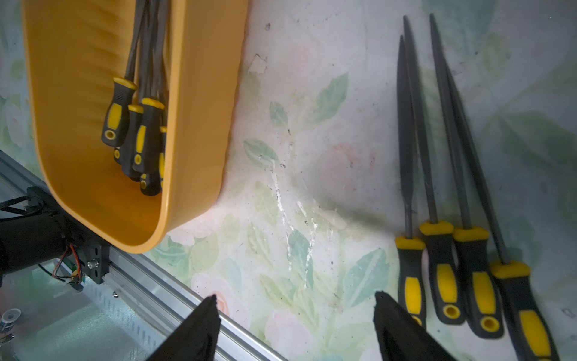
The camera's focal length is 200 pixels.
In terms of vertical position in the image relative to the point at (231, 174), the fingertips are further down.
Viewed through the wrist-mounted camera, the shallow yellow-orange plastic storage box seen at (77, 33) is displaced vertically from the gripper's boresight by 11.8 cm up.
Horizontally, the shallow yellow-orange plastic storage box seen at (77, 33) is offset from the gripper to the left.
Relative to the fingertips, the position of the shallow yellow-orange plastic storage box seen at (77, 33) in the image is higher.
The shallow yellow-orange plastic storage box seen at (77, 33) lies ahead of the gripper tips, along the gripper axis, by 14.0 cm.
